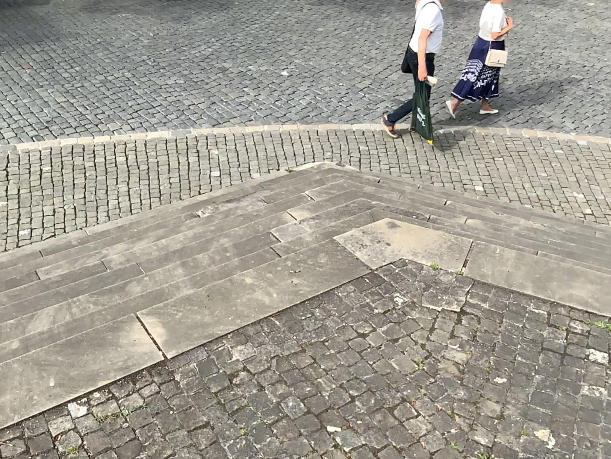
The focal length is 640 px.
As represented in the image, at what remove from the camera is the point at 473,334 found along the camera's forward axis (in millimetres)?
2968

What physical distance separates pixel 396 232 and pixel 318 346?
110 centimetres

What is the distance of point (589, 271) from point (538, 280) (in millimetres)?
375

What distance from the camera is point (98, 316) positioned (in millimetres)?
3207

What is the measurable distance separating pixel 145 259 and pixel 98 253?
71 centimetres

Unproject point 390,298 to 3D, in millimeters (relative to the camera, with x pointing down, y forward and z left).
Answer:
(338, 3177, -416)

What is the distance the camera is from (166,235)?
4.70m

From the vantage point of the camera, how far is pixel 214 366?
2.74m

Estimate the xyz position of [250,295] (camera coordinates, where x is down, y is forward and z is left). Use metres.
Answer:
(0.32, 3.14, 0.27)

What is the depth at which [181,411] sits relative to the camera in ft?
8.32

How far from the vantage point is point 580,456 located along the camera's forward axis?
2419 millimetres

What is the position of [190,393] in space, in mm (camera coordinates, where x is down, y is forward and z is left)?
(673, 2616, 472)

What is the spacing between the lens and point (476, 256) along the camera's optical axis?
348 centimetres

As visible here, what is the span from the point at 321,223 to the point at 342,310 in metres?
1.16

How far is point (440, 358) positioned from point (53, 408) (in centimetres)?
163

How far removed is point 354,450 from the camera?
2414 millimetres

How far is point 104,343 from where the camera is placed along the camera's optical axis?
2.86 m
